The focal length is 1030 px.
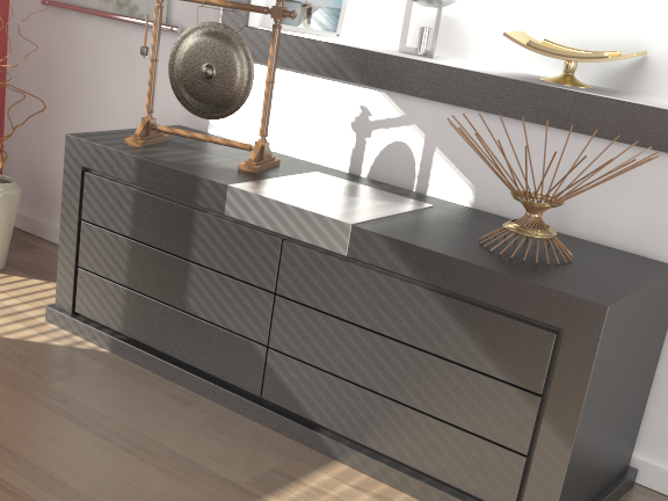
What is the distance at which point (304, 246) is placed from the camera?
2.62 metres

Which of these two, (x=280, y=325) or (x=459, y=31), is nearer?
(x=280, y=325)

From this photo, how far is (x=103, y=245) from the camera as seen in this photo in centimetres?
304

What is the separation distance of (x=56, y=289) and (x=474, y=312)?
1.46m

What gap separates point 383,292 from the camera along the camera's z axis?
2491mm

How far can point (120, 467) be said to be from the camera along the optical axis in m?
2.41

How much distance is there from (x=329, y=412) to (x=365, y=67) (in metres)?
1.05

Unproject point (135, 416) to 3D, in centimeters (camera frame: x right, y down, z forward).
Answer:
(-53, 44, 268)

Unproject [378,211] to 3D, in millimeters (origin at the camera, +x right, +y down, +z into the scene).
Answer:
(114, -99, 2678)

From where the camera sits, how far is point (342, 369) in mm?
2594

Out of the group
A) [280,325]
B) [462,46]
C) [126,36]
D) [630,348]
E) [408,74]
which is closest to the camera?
[630,348]

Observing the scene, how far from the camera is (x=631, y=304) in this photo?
231 cm

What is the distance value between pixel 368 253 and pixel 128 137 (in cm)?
102

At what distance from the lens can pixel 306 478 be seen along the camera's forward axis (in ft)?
8.23

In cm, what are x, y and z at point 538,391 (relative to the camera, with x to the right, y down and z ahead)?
(45, 31, 229)

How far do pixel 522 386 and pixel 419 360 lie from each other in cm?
26

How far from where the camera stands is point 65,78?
384 cm

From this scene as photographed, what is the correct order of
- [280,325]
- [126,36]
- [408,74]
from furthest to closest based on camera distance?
[126,36] → [408,74] → [280,325]

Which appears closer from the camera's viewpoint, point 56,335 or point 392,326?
point 392,326

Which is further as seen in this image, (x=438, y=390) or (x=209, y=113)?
(x=209, y=113)

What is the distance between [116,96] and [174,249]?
106 cm

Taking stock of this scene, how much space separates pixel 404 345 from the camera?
8.14ft

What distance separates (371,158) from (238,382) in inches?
31.7
